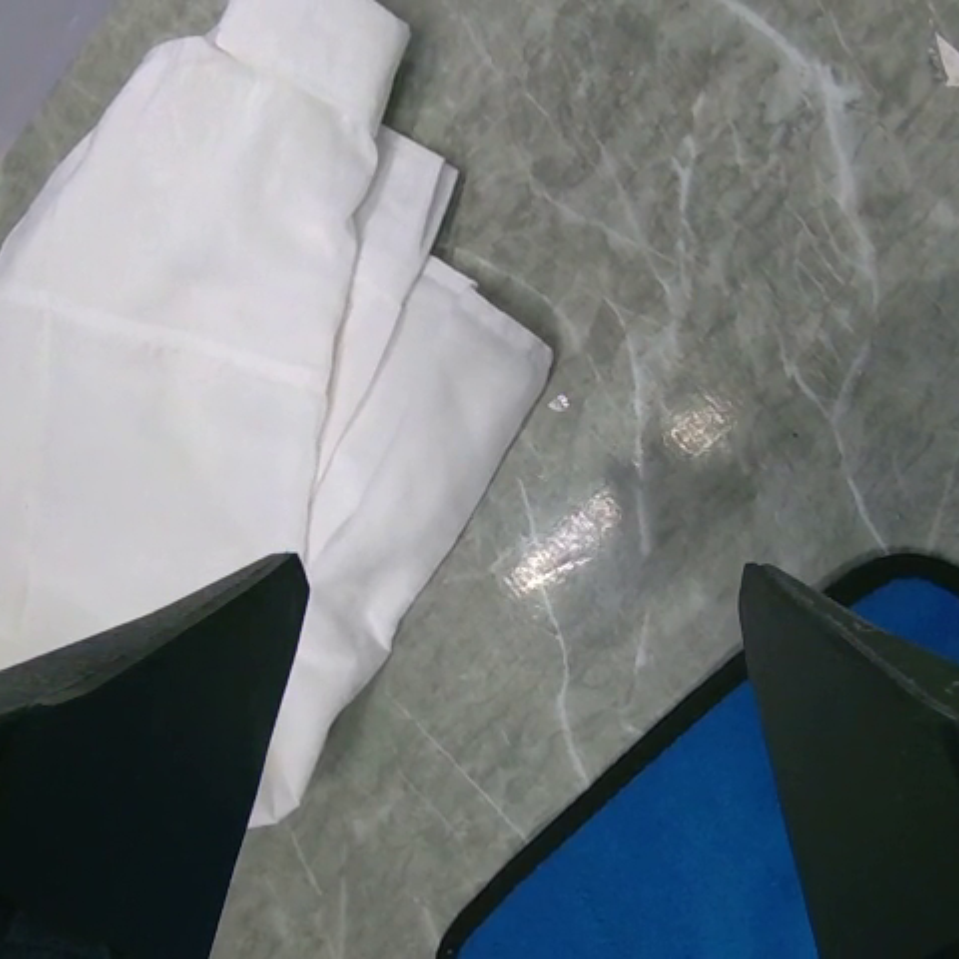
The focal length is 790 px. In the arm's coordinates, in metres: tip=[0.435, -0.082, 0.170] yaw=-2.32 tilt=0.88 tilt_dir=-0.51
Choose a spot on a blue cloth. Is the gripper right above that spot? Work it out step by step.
Blue cloth: at (680, 870)
Going straight down, the gripper lands at: (650, 517)
Offset right in the image ≈ 0.014 m
Offset up in the image ≈ -0.136 m
Image right, in the arm's axes = (cos(yaw), sin(yaw)) = (cos(-2.32), sin(-2.32)) = (-0.681, -0.732)
Image up, in the arm's axes = (-sin(yaw), cos(yaw)) = (0.732, -0.681)
Move = offset right × image right + offset up × image up = 0.014 × (-0.681, -0.732) + (-0.136) × (0.732, -0.681) = (-0.109, 0.082) m
Target = tip + move = (0.435, -0.082) + (-0.109, 0.082) = (0.326, 0.000) m
Length of the move = √((-0.109)² + 0.082²) = 0.136 m
Lined up (within 0.02 m)? 0.136 ≥ 0.02, so no
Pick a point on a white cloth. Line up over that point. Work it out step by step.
White cloth: at (156, 410)
Going straight down, the gripper lands at: (650, 517)
Offset right in the image ≈ -0.202 m
Offset up in the image ≈ 0.040 m
Image right, in the arm's axes = (cos(yaw), sin(yaw)) = (cos(-2.32), sin(-2.32)) = (-0.681, -0.732)
Image up, in the arm's axes = (-sin(yaw), cos(yaw)) = (0.732, -0.681)
Move = offset right × image right + offset up × image up = -0.202 × (-0.681, -0.732) + 0.040 × (0.732, -0.681) = (0.167, 0.121) m
Target = tip + move = (0.435, -0.082) + (0.167, 0.121) = (0.602, 0.039) m
Length of the move = √(0.167² + 0.121²) = 0.206 m
Lined up already (within 0.02 m)? 0.206 ≥ 0.02, so no
